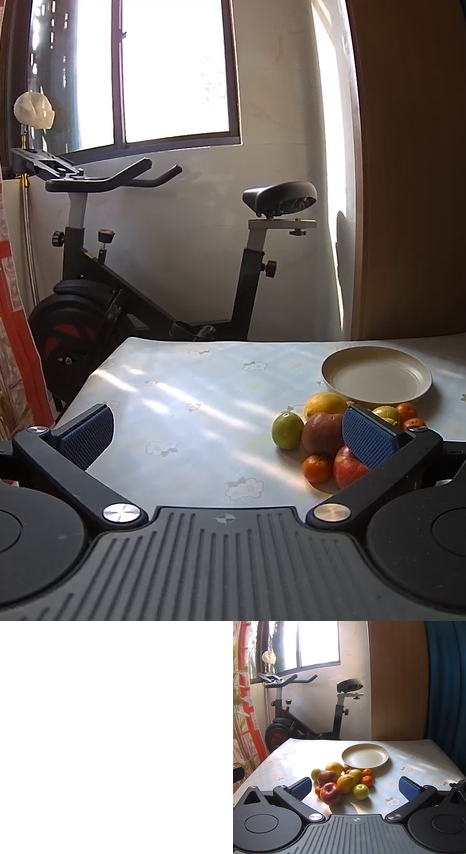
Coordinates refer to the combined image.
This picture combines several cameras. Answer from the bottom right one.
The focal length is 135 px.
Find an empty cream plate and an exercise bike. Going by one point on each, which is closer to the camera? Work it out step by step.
Empty cream plate: at (365, 756), depth ≈ 57.9 cm
Exercise bike: at (297, 722), depth ≈ 108.8 cm
Depths: 57.9 < 108.8
Answer: empty cream plate
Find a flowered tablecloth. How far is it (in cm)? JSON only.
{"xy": [415, 764], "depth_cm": 50.3}
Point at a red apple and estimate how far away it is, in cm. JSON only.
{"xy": [330, 793], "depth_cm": 33.6}
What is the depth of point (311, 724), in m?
1.391
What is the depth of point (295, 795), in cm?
9.7
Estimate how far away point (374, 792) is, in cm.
39.7
